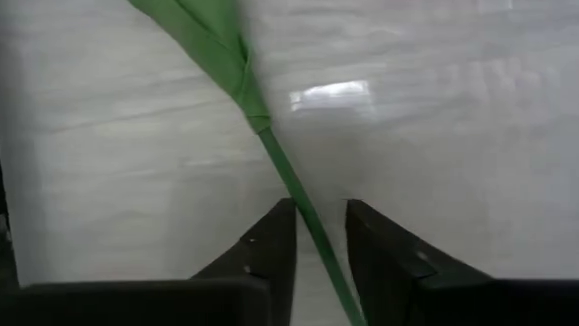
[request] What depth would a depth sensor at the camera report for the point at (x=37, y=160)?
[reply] Around 4.9 in
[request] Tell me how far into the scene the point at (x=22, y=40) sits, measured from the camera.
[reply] Around 4.8 in
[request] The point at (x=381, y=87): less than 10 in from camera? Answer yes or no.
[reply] Yes
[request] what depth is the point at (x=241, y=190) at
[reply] Around 4.7 in
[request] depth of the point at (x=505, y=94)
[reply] Around 4.4 in
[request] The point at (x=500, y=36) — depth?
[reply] Around 4.4 in
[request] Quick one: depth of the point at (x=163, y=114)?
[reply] Around 4.7 in
